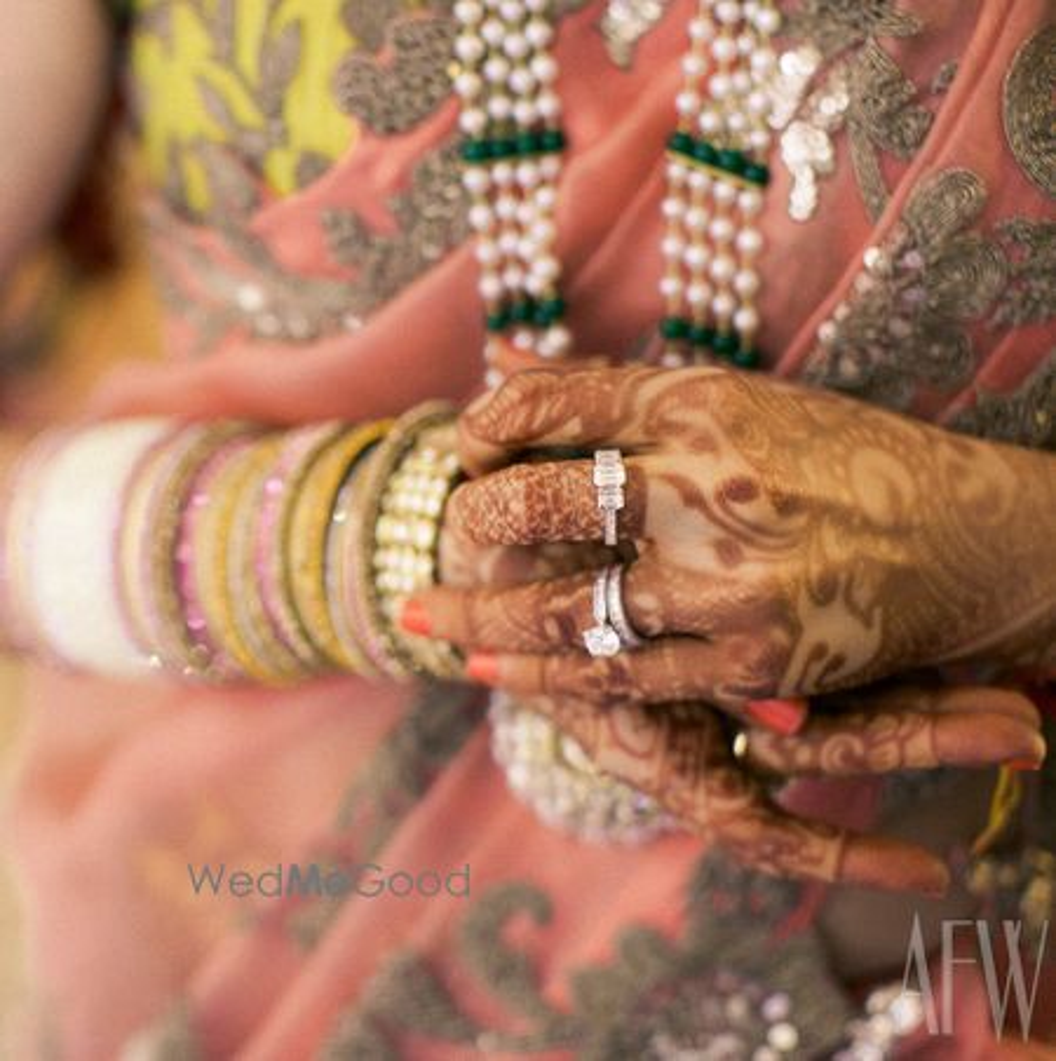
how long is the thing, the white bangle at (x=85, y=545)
roughly 6.2 centimetres
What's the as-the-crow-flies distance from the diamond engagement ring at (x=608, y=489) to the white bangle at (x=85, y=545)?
roughly 15.3 centimetres
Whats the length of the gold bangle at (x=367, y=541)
roughly 6.0 centimetres
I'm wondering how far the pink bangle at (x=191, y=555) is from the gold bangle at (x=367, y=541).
roughly 4.9 centimetres
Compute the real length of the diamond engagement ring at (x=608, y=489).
roughly 2.0 centimetres
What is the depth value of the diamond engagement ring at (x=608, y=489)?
roughly 37.6 centimetres
